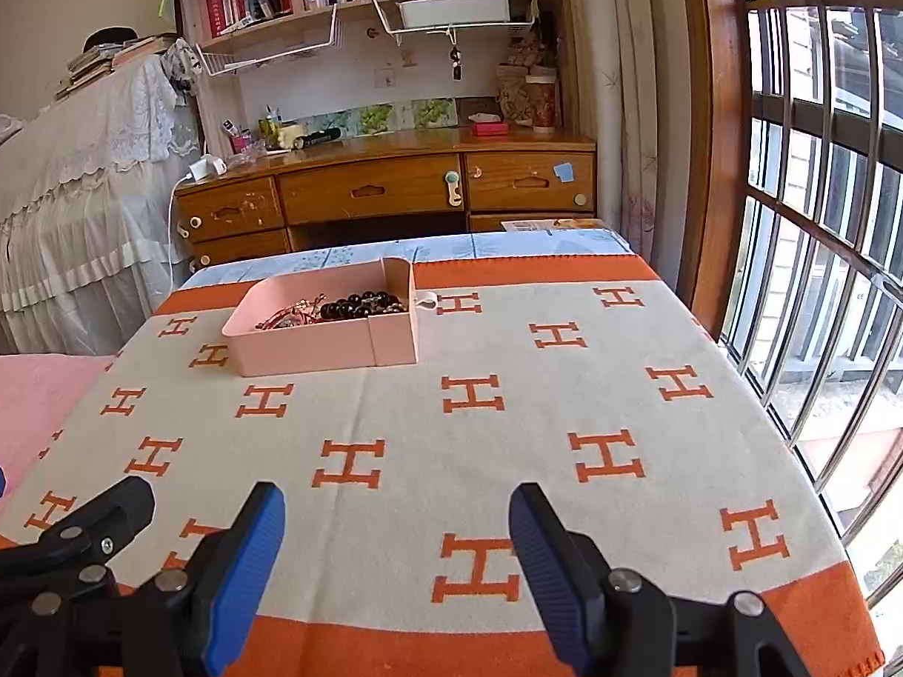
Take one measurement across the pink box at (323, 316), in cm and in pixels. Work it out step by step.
Real size ≈ 18.8 cm
Endpoints: (224, 325), (414, 309)
Size in the image = sqrt((414 - 224)^2 + (325 - 309)^2) = 191 px
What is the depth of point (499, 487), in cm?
27.2
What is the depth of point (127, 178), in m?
1.151
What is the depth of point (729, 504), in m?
0.220
